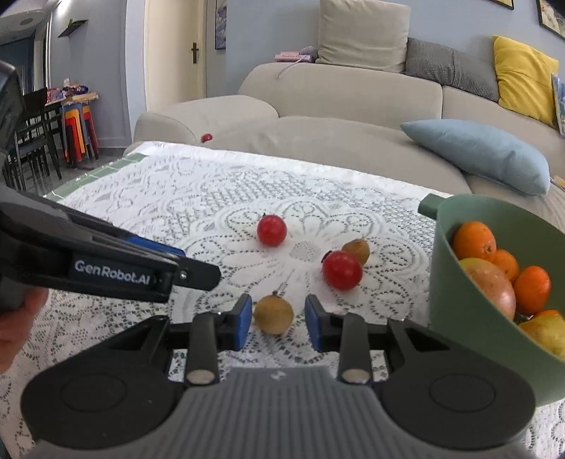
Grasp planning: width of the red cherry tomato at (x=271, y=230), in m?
Roughly 0.03 m
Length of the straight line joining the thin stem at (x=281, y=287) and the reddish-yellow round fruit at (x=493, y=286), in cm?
Roughly 16 cm
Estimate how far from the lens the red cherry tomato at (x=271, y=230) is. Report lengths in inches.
Roughly 10 in
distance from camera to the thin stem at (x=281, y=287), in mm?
Roughly 214 mm
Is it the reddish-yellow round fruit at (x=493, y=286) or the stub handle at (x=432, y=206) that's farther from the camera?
The stub handle
